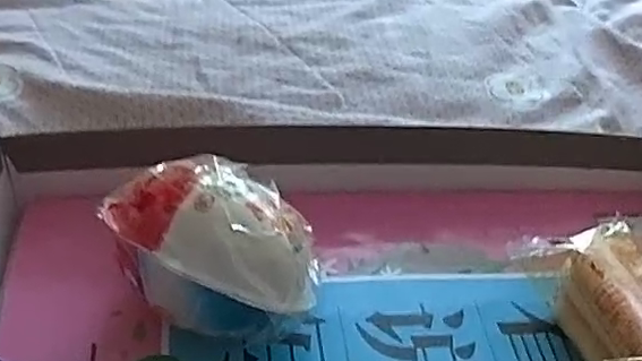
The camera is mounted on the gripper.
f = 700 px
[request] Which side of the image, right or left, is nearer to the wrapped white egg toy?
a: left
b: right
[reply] a
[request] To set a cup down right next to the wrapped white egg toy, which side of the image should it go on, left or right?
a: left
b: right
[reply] a
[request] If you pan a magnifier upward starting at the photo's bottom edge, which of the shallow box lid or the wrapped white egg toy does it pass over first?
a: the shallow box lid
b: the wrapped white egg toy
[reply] b
